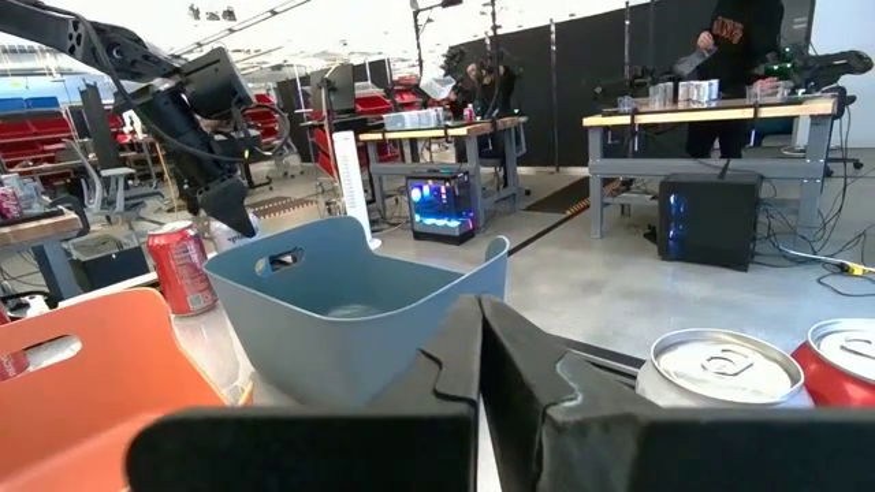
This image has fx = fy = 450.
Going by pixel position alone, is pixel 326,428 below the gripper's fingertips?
Yes.
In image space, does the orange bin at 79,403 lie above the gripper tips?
No.
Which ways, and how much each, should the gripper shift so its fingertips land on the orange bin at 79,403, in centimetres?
31.0 cm left, 19.7 cm down and 20.3 cm forward, gripper frame.
